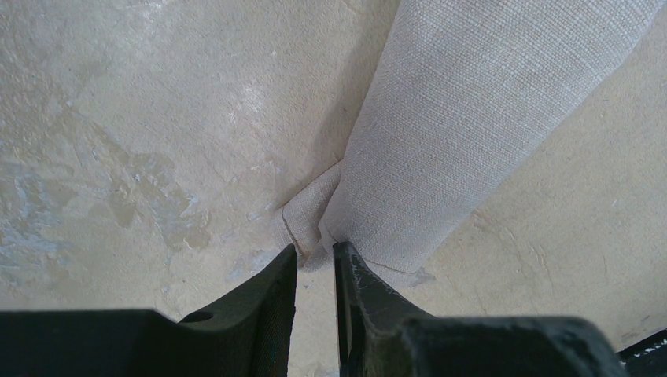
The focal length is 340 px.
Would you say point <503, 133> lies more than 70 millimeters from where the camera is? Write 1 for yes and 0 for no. 1
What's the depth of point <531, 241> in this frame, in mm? 192
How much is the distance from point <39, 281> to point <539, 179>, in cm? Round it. 27
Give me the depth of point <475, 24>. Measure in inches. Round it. 4
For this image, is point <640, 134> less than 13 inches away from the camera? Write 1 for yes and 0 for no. 1
